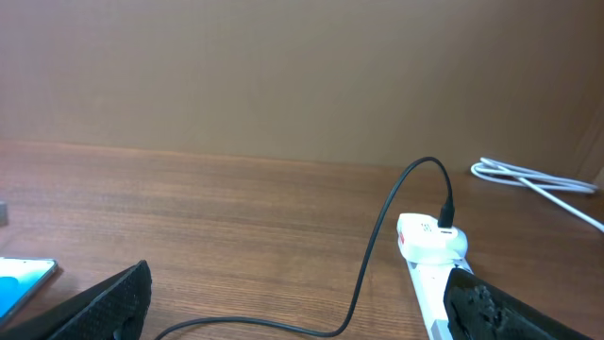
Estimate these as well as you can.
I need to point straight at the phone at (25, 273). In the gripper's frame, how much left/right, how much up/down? left: 29 cm, down: 16 cm
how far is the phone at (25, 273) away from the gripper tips 37 cm
